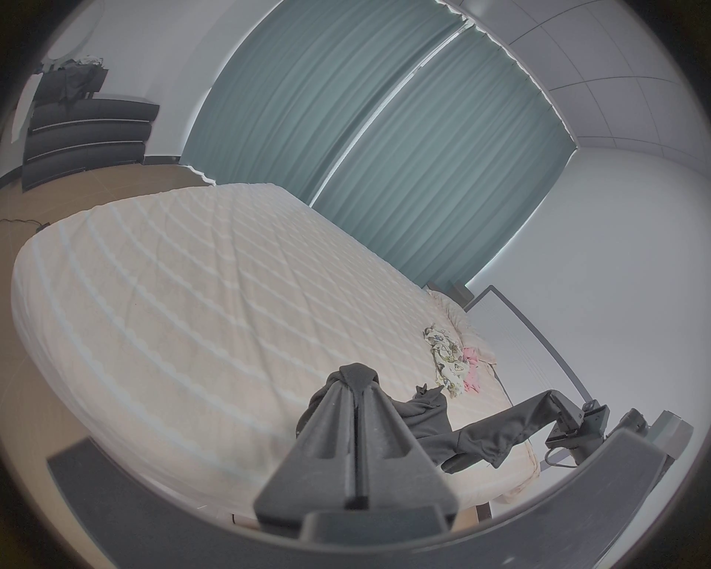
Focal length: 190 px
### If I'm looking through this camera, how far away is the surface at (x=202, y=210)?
Approximately 0.498 m.

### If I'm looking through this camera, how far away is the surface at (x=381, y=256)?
Approximately 1.868 m.

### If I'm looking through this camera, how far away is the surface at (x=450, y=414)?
Approximately 0.531 m.

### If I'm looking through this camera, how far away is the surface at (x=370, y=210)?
Approximately 1.659 m.

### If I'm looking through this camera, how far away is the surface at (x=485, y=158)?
Approximately 1.347 m.

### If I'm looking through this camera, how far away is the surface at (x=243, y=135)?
Approximately 1.327 m.

